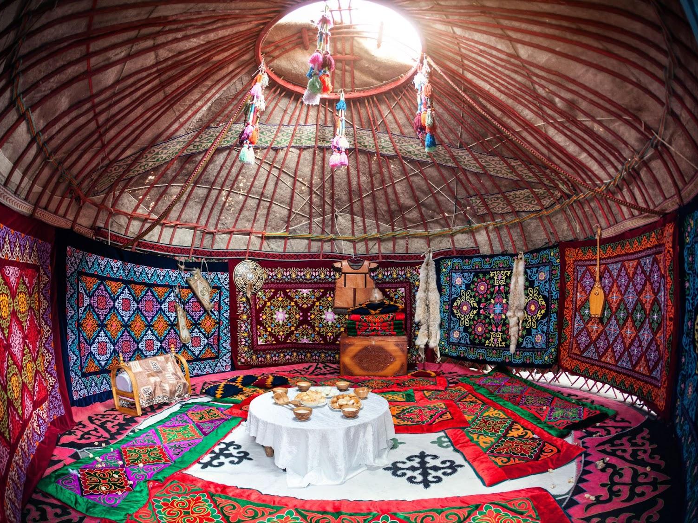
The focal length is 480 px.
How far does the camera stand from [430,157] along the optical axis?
5366mm

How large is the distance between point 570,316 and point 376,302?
7.81 ft

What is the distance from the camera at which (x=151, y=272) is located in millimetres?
5662

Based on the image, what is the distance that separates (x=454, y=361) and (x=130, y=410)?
3978 mm

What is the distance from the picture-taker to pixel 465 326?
6.32 meters

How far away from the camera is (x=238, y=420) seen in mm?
4227

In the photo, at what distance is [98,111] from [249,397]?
2.96 meters

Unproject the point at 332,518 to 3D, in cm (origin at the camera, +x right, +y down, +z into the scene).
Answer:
(-9, 142, 263)

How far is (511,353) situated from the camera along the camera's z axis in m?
5.85

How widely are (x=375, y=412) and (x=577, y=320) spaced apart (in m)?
2.88

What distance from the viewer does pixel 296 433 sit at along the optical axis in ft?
10.2

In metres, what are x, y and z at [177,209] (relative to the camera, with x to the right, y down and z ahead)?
(-2.14, -0.64, 5.95)

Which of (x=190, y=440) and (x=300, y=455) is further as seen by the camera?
(x=190, y=440)

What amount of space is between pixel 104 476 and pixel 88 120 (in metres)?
2.67

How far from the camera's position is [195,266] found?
620 cm

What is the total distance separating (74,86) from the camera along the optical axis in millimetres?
3403

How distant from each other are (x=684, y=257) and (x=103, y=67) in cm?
432

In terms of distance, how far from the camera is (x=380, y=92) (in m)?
4.66

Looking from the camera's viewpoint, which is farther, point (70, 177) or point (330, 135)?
point (330, 135)

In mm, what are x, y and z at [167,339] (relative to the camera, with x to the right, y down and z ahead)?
(-2207, 954, 5777)

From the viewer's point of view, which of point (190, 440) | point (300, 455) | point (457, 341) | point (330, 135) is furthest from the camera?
point (457, 341)

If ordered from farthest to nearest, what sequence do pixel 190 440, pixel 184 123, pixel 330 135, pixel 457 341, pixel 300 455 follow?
pixel 457 341
pixel 330 135
pixel 184 123
pixel 190 440
pixel 300 455

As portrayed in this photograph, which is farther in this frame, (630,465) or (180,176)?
(180,176)
